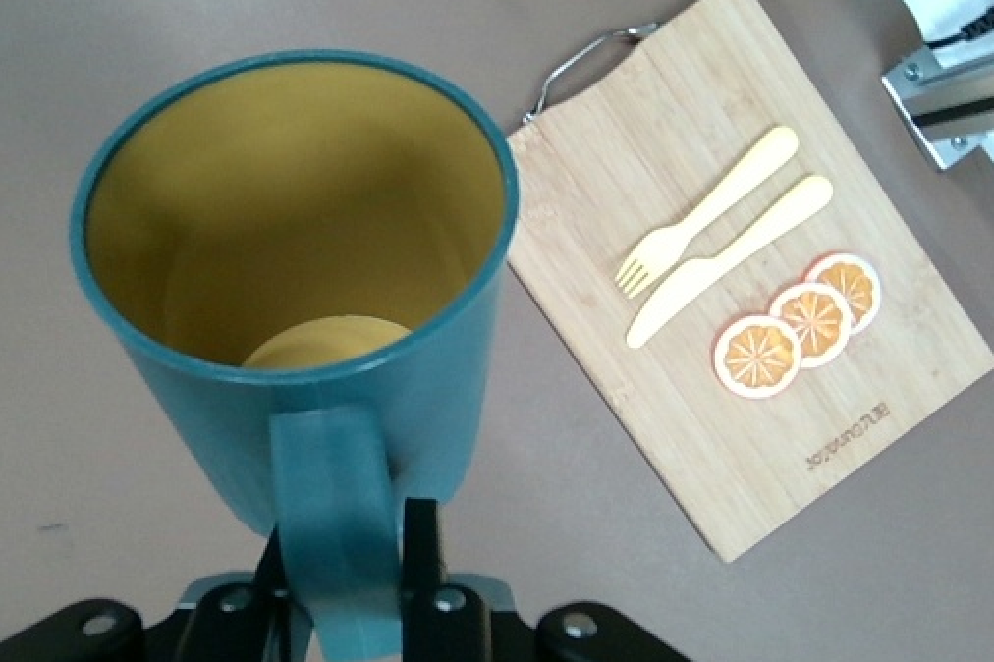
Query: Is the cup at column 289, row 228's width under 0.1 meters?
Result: yep
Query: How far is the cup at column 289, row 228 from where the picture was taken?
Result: 18.1 centimeters
